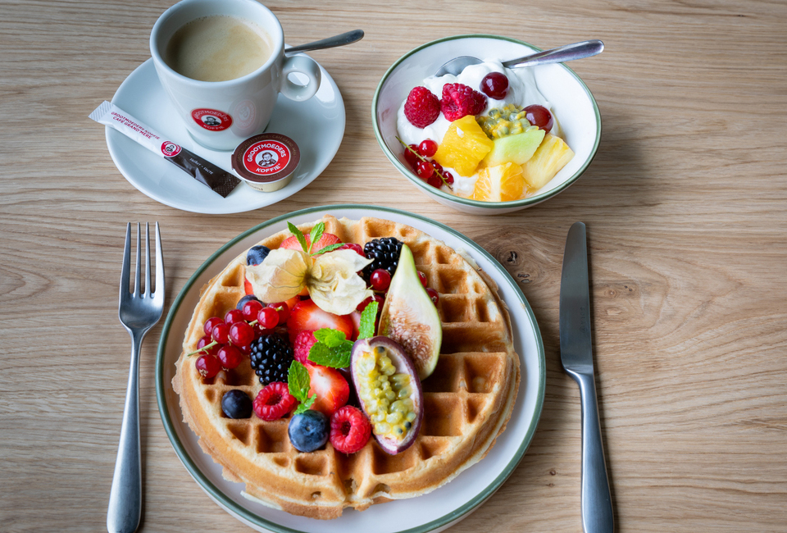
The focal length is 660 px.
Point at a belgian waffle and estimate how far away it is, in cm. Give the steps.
Location: (366, 471)
Endpoints: (202, 447), (511, 343)
Size in the image = sqrt((511 - 202)^2 + (447 - 343)^2) = 326 px
True size ≈ 17.1 cm
Depth = focal length * true size / size in the image = 660 * 17.1 / 326 = 34.6 cm
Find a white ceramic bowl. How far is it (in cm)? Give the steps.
Location: (502, 49)
Endpoints: (376, 90), (599, 133)
Size in the image = sqrt((599 - 376)^2 + (133 - 90)^2) = 227 px
True size ≈ 15.7 cm
Depth = focal length * true size / size in the image = 660 * 15.7 / 227 = 45.6 cm
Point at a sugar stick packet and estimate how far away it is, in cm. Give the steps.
Location: (166, 148)
Endpoints: (97, 107), (234, 188)
Size in the image = sqrt((234 - 97)^2 + (188 - 107)^2) = 159 px
True size ≈ 10.4 cm
Depth = focal length * true size / size in the image = 660 * 10.4 / 159 = 43.2 cm
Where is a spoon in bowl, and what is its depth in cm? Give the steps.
Location: (533, 58)
Endpoints: (434, 75), (603, 48)
Size in the image = sqrt((603 - 434)^2 + (75 - 48)^2) = 171 px
True size ≈ 11.8 cm
Depth = focal length * true size / size in the image = 660 * 11.8 / 171 = 45.5 cm
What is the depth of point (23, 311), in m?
0.386
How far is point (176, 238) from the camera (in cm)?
42.0
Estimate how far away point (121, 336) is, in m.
0.382
